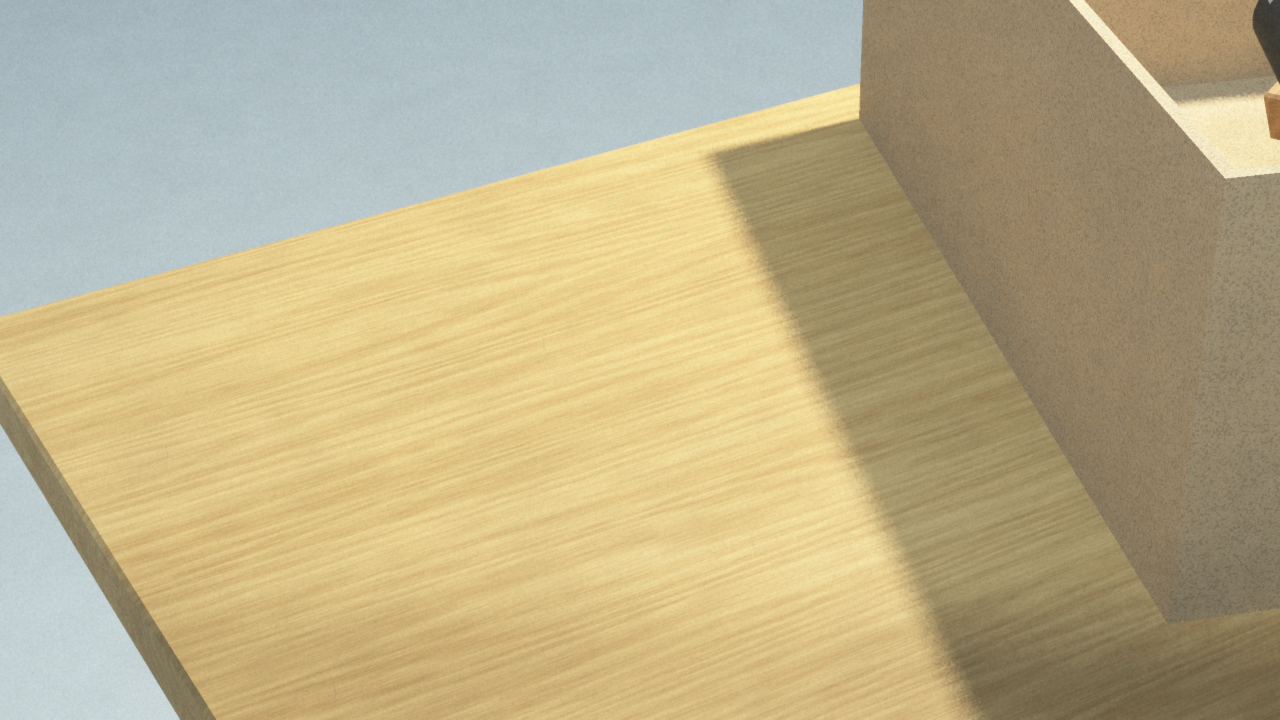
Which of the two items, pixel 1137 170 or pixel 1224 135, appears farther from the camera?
pixel 1224 135

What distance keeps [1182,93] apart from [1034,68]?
299mm

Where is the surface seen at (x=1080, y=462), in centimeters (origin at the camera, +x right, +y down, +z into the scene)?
(16.3, 3.8, 85.3)

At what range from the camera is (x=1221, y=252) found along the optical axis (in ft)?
2.321

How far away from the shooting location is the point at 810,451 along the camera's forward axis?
0.875m

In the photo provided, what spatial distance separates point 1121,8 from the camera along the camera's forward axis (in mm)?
1107

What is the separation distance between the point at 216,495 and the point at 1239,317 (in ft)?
1.236

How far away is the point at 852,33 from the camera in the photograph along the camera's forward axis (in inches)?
109.74

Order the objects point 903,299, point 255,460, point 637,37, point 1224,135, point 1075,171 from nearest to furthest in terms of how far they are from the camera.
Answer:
point 1075,171 → point 255,460 → point 903,299 → point 1224,135 → point 637,37

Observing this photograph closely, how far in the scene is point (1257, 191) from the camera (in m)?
0.698

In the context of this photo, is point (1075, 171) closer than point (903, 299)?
Yes

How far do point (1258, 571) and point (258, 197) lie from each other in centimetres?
180.2

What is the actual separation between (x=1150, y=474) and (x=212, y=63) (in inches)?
83.32

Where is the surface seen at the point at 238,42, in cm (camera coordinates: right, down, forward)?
(-48.7, -38.5, 279.8)

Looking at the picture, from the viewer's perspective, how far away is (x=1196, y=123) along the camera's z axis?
3.608 ft

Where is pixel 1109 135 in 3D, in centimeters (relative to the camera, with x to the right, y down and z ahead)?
(16.0, -7.6, 78.5)

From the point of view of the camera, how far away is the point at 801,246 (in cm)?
101.1

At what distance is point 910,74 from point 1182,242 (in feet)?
1.003

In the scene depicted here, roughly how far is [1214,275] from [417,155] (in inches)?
73.97

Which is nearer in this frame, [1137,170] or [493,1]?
[1137,170]

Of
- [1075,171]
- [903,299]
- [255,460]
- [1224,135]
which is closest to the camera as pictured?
[1075,171]

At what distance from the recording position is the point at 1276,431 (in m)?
0.748

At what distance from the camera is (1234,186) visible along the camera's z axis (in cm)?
69.6
